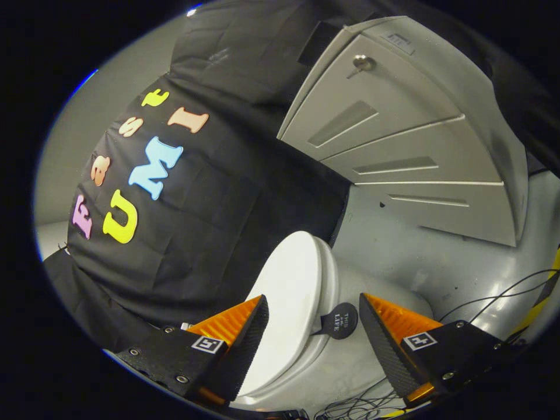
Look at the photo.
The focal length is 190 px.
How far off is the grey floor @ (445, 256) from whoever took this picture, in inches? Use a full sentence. In this image, the depth of the grey floor @ (445, 256) is roughly 14.7 in.
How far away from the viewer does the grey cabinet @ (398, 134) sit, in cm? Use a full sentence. The range from the camera to the grey cabinet @ (398, 134) is 19.0 cm.
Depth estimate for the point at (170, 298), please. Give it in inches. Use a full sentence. The point at (170, 298) is at a depth of 36.1 in.
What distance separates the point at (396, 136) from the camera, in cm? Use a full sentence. The range from the camera to the point at (396, 136) is 19.6 cm.
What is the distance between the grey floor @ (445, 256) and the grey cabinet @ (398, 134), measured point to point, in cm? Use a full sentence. From the grey floor @ (445, 256) to the grey cabinet @ (398, 134) it is 44.7 cm.
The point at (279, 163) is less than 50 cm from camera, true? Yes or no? No.
